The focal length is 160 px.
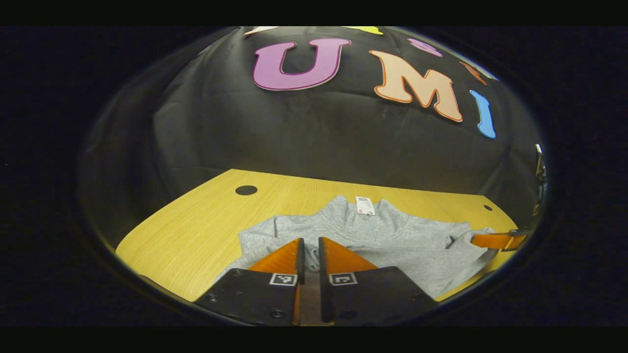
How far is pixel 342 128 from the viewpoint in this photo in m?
0.41

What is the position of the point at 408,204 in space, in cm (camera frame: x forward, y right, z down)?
(39.2, 28.0, 8.7)

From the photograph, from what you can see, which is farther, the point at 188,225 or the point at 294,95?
the point at 294,95

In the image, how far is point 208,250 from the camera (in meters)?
0.17

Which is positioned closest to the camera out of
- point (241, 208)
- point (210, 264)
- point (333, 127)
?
point (210, 264)

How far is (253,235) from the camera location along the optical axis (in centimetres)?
19.8

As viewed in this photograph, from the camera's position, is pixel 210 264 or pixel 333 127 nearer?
pixel 210 264

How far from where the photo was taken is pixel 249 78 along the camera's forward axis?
0.33 meters

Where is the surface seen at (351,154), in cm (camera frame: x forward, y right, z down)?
(45.7, 11.6, -8.3)

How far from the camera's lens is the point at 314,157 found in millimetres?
462

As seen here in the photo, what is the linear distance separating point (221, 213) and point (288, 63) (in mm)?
435

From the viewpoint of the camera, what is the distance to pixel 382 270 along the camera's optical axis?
66 millimetres

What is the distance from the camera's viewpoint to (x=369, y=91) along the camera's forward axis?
0.35 meters

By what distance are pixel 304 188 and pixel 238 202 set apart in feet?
0.59

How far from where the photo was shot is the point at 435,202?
0.41 m

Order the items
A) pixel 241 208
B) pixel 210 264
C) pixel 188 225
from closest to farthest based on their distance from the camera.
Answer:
pixel 210 264 → pixel 188 225 → pixel 241 208

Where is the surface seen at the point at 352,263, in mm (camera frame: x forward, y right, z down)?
(86, 25, 63)

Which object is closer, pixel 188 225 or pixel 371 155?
pixel 188 225

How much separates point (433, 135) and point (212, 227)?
0.65 metres

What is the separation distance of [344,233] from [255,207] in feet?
0.62

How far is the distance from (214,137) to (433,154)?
72.4cm

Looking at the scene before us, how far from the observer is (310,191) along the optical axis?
413 millimetres
